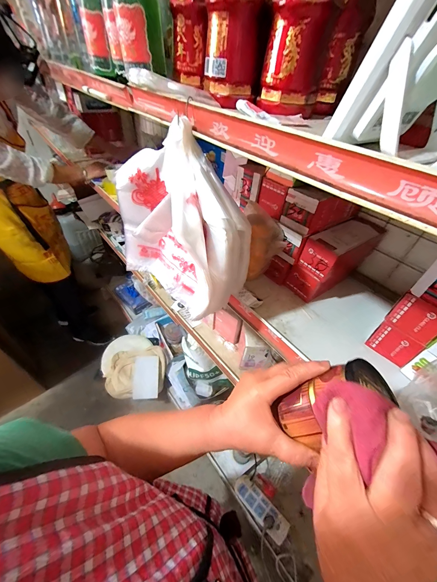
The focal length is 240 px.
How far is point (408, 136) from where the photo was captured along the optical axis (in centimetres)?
23.7

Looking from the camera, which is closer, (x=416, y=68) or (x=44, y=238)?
(x=416, y=68)

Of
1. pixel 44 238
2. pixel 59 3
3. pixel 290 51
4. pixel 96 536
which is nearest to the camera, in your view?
pixel 96 536

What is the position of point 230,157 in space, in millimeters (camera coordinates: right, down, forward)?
(27, -302, 539)

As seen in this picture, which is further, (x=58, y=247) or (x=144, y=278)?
(x=58, y=247)

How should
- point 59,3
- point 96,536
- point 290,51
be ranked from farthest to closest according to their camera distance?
point 59,3, point 290,51, point 96,536

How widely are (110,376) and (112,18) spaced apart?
1180 mm

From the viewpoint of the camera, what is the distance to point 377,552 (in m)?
0.154

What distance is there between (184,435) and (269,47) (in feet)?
1.594

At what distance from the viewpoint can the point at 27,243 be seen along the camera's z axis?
1.062m

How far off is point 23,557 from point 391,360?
52.4cm

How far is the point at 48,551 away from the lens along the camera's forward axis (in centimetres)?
13.9

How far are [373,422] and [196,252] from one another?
251mm

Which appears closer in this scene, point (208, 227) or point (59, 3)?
point (208, 227)

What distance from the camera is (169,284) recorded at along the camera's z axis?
0.438m

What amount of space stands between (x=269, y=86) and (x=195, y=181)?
0.160 meters

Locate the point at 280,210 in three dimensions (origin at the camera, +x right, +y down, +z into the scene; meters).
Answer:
(0.126, -0.163, 0.484)

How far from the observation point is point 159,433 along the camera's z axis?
0.941ft

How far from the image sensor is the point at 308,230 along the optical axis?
1.499 feet

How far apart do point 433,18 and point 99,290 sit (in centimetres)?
200.3

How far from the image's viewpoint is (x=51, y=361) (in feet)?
5.127

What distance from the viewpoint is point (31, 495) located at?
147 millimetres

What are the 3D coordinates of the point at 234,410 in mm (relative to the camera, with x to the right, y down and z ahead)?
(17, 128, 256)
